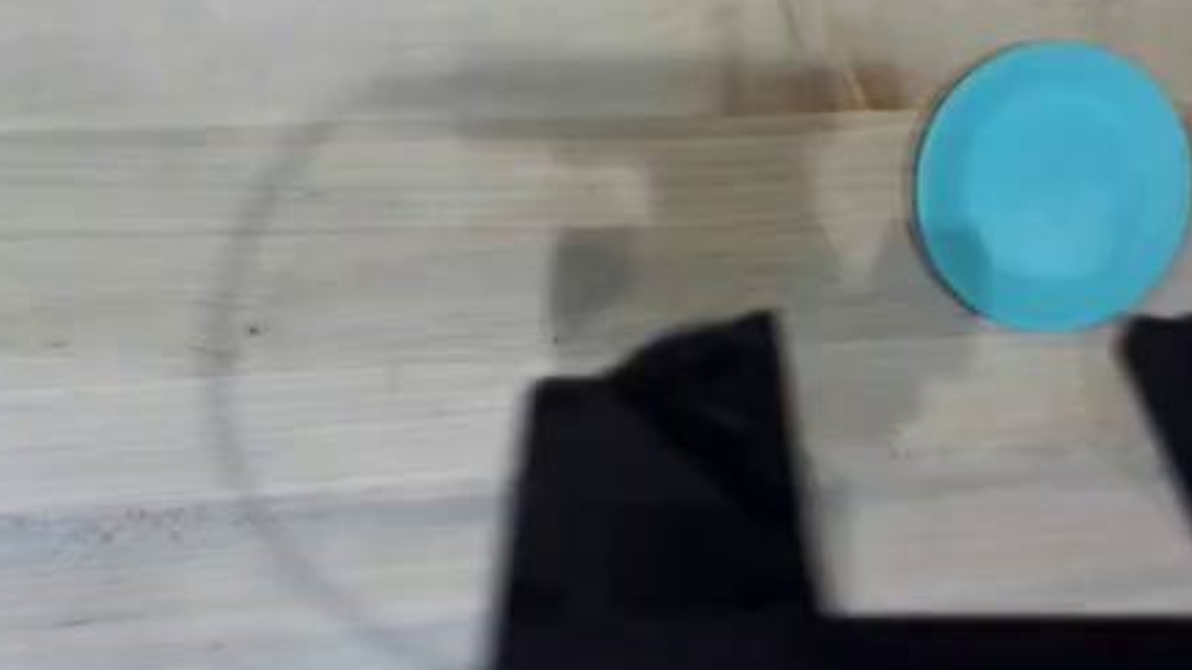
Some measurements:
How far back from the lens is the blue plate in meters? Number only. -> 0.401
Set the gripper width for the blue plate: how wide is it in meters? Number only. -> 0.114
